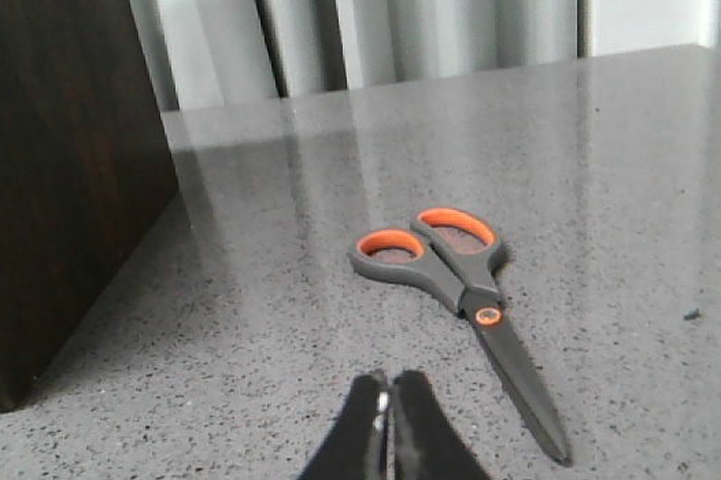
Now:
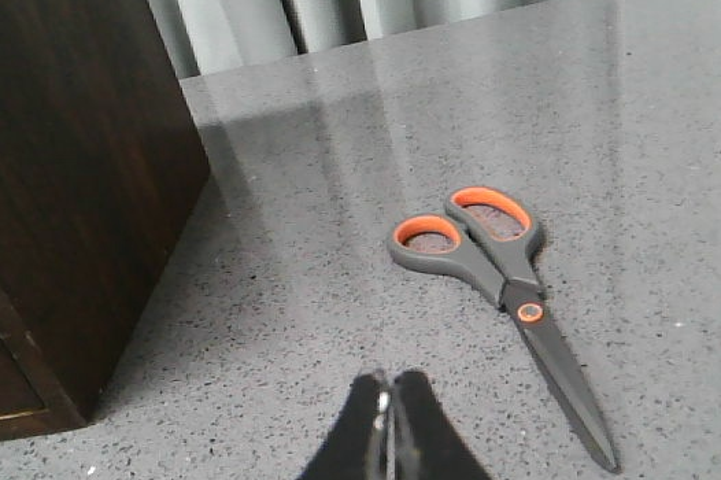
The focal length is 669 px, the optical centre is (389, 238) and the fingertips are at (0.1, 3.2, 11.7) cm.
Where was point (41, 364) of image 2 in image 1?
out of view
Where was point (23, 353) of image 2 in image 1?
out of view
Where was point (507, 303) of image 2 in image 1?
[465, 308]
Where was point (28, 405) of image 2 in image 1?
out of view
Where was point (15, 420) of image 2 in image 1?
out of view
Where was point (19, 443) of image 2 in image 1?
out of view
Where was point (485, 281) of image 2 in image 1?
[446, 288]
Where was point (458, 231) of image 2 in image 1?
[422, 244]
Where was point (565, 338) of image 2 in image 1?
[522, 343]
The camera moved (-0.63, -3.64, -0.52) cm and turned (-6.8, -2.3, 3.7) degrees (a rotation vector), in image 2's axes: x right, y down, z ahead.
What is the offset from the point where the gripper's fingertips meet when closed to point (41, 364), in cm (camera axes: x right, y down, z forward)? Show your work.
Match in image 1: out of view, so can't triangulate
Estimated depth: about 27.9 cm
Right of the camera: about -14.3 cm
Down from the camera: about 5.2 cm
From the fingertips = (right, down, depth) - fingertips = (-14.3, 5.2, 27.9) - (0.1, 3.2, 11.7) = (-14.4, 2.0, 16.2) cm
If I closed now, would that point be between the fingertips? no
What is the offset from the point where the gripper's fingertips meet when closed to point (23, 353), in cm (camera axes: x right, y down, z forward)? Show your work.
Match in image 1: out of view, so can't triangulate
Estimated depth: about 27.4 cm
Right of the camera: about -14.8 cm
Down from the camera: about 4.7 cm
From the fingertips = (right, down, depth) - fingertips = (-14.8, 4.7, 27.4) - (0.1, 3.2, 11.7) = (-14.9, 1.5, 15.7) cm
If I closed now, would that point be between the fingertips? no
